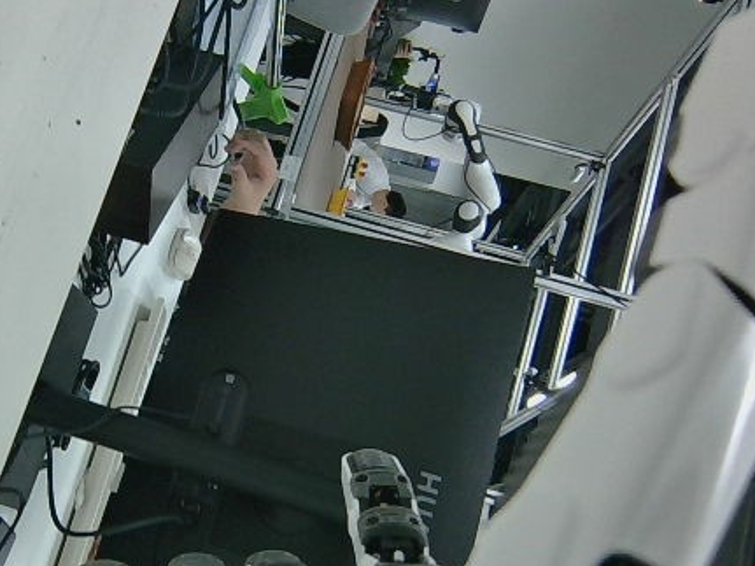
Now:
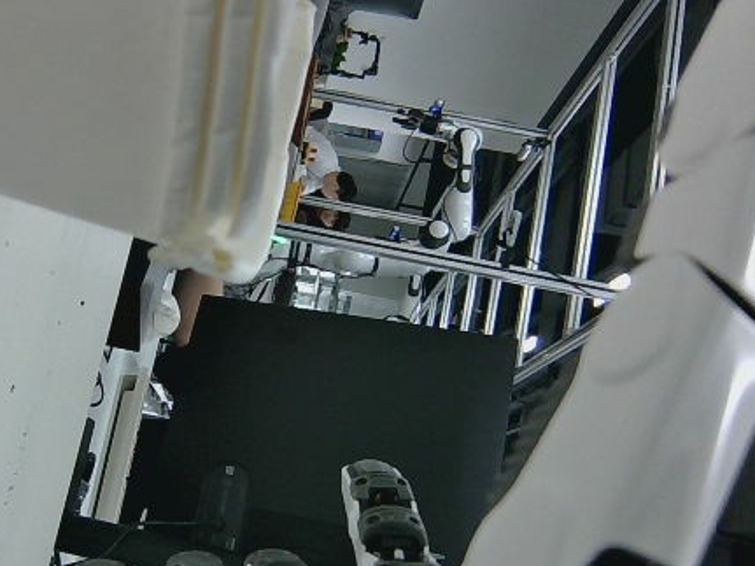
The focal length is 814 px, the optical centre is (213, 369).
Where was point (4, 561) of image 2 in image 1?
out of view
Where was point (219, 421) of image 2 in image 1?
[224, 331]
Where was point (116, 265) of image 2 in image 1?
[119, 115]
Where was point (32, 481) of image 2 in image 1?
[10, 293]
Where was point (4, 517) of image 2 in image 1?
out of view
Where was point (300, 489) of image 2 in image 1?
[298, 400]
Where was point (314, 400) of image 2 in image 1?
[320, 316]
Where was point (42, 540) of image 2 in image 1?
[20, 373]
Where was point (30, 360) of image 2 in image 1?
[12, 149]
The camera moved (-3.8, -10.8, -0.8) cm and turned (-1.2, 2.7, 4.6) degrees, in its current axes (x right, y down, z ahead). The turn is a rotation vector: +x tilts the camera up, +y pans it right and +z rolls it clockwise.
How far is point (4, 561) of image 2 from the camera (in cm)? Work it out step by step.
In image 1: out of view, so can't triangulate
Estimated depth ≈ 45.1 cm
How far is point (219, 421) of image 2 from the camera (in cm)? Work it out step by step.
In image 1: (224, 331)
Lens distortion: small
Without the rotation = (224, 331) rotated by (1.2, -2.7, -4.6) degrees = (182, 315)
Shift in y = 315 - 421 = -106 px
Pixels from centre = 315 - 369 = -54 px
Depth = (focal length · move down - pixels from centre · move ahead) / shift = (814 · (-10.8) - (-54) · (-0.8)) / (-106) = (-8791.2 - 43.2) / (-106) = -8834.4 / (-106) = 83.3 cm
